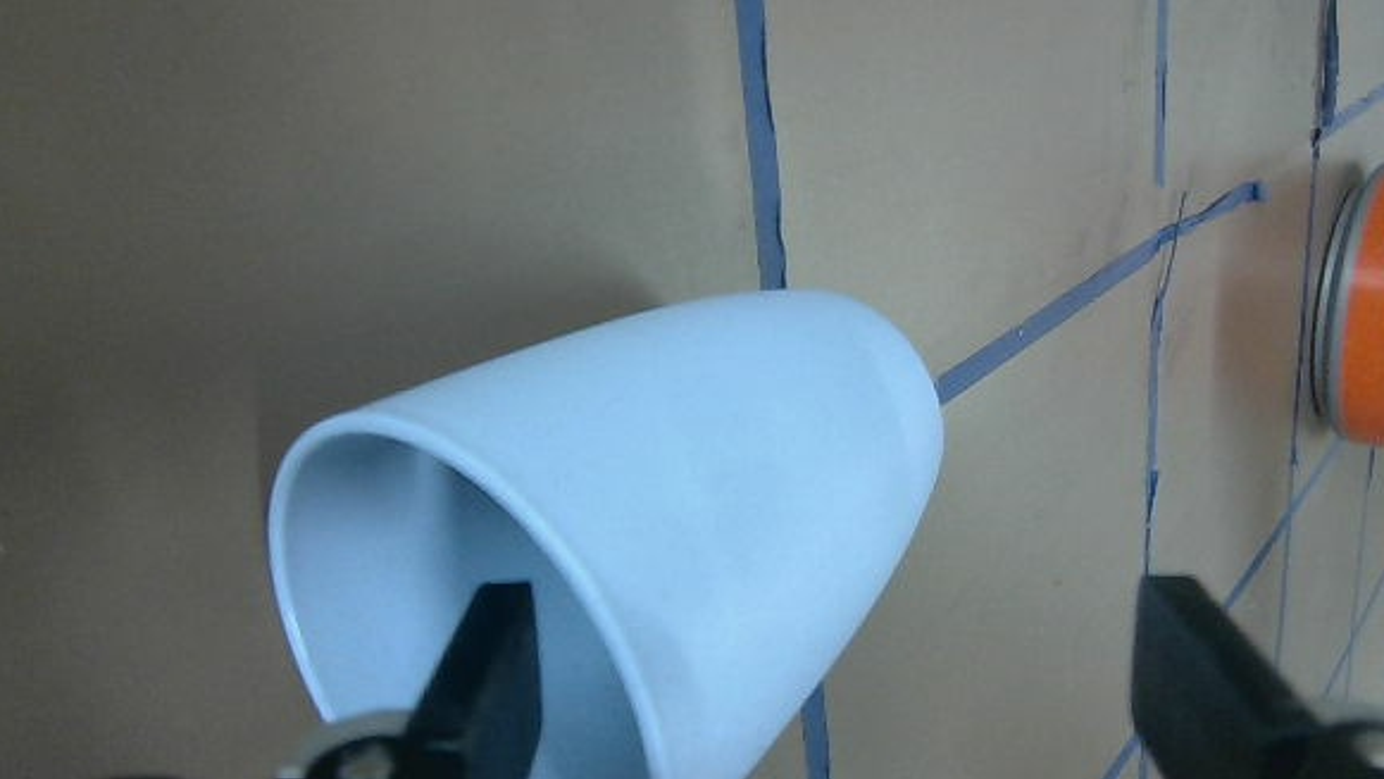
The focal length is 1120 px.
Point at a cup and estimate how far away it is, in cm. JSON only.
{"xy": [703, 472], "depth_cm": 15.2}
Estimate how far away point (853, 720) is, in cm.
32.1
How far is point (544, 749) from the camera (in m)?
0.173
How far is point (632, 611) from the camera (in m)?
0.132
